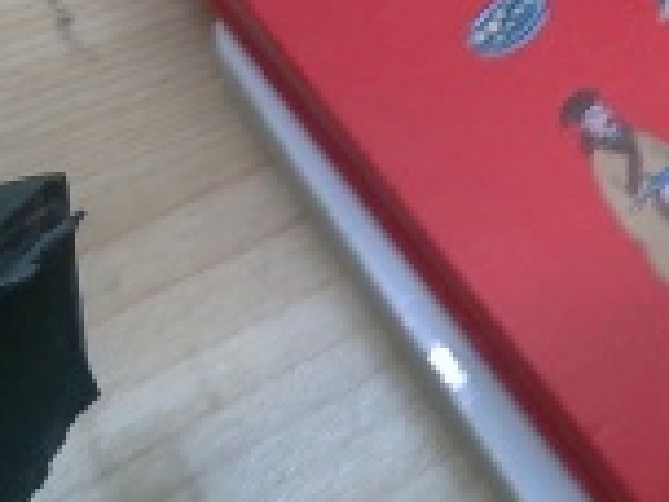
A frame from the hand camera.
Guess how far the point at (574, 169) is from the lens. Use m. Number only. 0.126
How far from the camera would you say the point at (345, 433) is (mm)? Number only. 132
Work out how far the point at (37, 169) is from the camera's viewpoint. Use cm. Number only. 14.8
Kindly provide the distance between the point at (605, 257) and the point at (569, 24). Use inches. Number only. 1.5
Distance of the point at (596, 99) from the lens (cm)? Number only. 13.1
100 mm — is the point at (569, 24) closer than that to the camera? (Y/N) N
